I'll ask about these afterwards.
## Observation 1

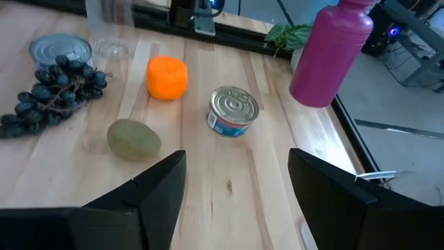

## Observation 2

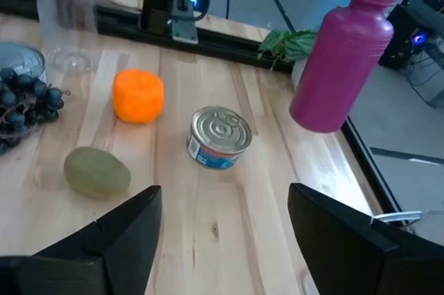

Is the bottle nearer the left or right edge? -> Right
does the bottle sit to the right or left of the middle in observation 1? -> Right
